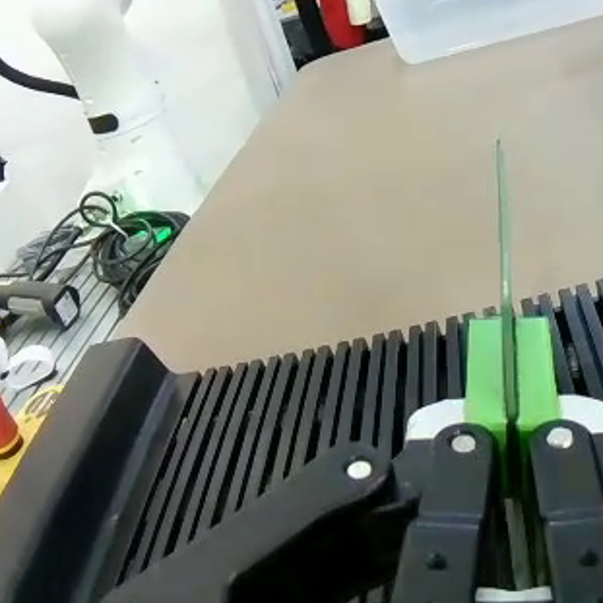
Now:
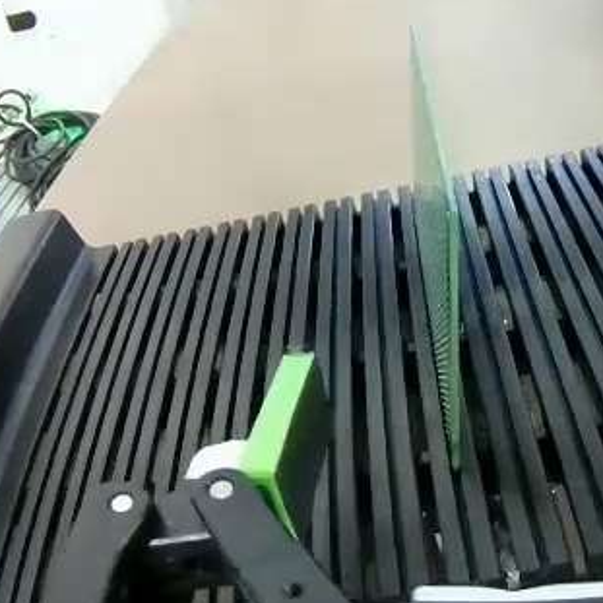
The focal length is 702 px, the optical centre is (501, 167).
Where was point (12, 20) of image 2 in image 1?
[94, 122]
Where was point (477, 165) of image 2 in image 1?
[564, 283]
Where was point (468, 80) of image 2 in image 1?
[552, 183]
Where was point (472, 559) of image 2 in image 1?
out of view
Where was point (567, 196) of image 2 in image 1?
out of view
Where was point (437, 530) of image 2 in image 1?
out of view
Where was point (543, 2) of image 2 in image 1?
out of view
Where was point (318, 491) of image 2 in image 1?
out of view
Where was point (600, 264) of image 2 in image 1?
out of view
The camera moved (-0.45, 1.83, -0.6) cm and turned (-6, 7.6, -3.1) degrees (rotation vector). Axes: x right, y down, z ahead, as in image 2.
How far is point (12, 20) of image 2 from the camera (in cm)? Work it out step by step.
In image 1: (94, 122)
Lens distortion: too large to triangulate
Depth by eye ≈ 74.8 cm
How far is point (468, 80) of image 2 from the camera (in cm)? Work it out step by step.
In image 1: (552, 183)
Lens distortion: small
Corrected for the turn = (552, 183) rotated by (6, -7.6, 3.1) degrees = (460, 110)
Disparity in y = 110 - 80 = 30 px
Pixels from centre = 110 - 167 = -57 px
Depth = (focal length * move down - pixels from centre * move ahead) / disparity = (702 * 1.83 - (-57) * (-0.6)) / 30 = (1284.66 - 34.2) / 30 = 1250.46 / 30 = 41.7 cm
